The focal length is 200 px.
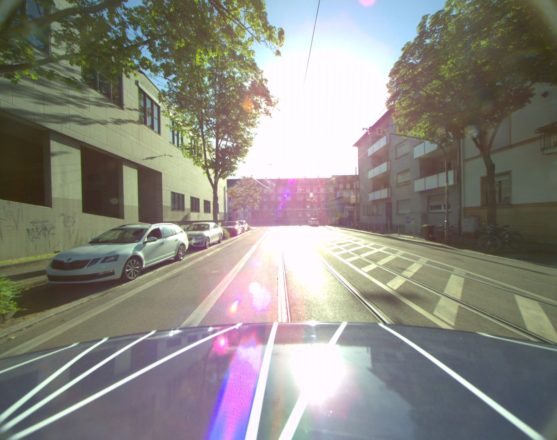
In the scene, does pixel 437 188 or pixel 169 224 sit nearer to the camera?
pixel 437 188

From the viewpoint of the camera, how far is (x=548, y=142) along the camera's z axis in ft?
30.2

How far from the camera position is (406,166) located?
19.2m

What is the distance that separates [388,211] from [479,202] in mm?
10661

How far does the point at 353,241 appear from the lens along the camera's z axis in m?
13.9

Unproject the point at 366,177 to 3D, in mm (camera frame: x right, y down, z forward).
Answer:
(12054, -5768, 27941)

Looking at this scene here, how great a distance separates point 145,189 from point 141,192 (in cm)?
36

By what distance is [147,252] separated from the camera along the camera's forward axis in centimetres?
595

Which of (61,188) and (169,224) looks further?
(169,224)

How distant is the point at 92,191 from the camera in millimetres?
16325

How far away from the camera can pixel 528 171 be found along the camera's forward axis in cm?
998

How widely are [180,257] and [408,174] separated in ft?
66.7

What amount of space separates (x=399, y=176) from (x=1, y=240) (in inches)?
1025

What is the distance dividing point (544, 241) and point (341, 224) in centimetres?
3098

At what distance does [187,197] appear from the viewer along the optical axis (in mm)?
20629

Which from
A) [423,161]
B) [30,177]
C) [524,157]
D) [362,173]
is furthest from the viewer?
[362,173]

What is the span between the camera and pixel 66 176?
8924 millimetres

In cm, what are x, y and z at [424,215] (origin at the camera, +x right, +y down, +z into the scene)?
(1202, -39, 1694)

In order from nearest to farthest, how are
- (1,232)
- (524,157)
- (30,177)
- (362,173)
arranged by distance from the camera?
(1,232) < (524,157) < (30,177) < (362,173)

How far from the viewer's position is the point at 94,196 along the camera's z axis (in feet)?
53.2

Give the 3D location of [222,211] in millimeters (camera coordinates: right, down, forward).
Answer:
(-9226, -1428, 33142)

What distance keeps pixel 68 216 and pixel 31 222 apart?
1346 mm

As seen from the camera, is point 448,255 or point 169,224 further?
point 169,224
